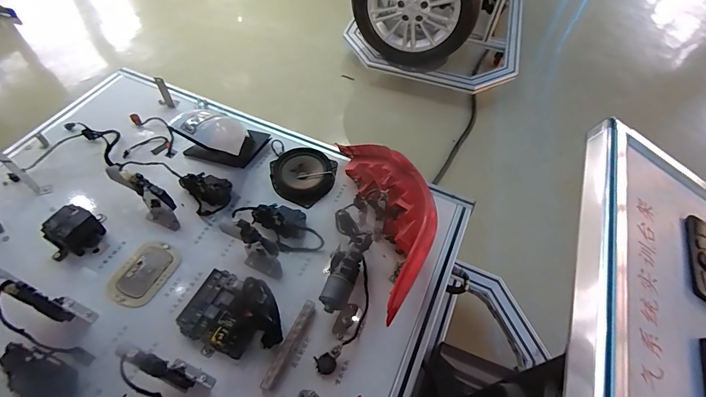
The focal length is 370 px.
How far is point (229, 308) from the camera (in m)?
0.732
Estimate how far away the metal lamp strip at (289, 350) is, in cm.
77.8
